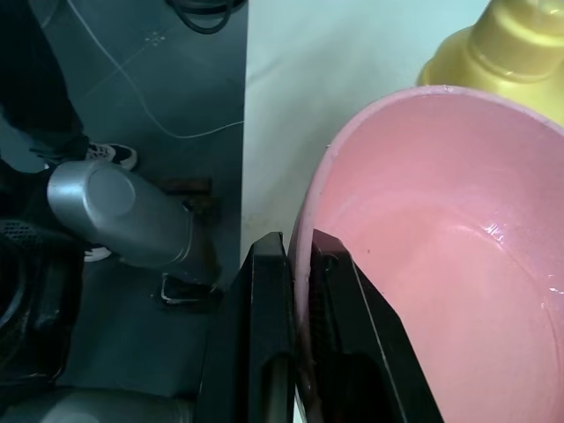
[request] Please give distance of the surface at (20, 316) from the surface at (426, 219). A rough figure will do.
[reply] 30 cm
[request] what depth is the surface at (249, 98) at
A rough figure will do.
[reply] 32 cm
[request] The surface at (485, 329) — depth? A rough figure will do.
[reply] 13 cm
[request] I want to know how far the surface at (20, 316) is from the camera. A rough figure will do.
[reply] 27 cm
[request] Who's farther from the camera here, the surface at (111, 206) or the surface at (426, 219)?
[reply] the surface at (111, 206)
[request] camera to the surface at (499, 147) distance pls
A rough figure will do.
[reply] 13 cm
